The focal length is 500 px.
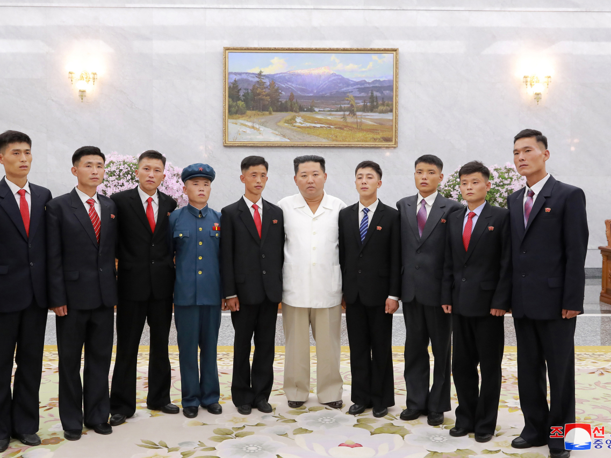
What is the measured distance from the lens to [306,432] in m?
3.12

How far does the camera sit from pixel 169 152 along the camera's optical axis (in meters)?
9.20

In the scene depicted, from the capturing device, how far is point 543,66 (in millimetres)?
9331

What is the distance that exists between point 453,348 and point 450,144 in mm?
6876

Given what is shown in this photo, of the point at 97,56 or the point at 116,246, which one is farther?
the point at 97,56

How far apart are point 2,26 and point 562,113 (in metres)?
10.3

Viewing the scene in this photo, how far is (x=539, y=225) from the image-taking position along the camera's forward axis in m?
2.81

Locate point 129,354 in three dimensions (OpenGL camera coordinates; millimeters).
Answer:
(-1154, -823, -3288)

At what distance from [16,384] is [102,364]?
1.56 feet

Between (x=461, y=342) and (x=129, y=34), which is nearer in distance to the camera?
(x=461, y=342)

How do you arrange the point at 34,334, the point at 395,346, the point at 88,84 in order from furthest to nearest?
the point at 88,84 > the point at 395,346 > the point at 34,334

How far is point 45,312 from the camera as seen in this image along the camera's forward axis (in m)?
2.99

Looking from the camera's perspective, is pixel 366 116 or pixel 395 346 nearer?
pixel 395 346

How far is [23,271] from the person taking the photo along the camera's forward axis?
2.86m

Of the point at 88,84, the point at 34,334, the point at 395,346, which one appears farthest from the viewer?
the point at 88,84

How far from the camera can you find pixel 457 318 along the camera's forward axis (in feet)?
10.1

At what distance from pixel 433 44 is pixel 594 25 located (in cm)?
302

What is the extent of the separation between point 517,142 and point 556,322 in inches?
41.2

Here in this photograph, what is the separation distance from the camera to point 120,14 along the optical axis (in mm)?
9043

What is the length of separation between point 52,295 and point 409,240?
223 centimetres

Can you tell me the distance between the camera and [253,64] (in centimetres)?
917

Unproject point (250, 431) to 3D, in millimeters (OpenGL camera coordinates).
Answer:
(-344, -1261, -3121)

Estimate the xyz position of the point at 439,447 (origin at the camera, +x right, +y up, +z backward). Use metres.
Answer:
(0.77, -1.26, -2.90)
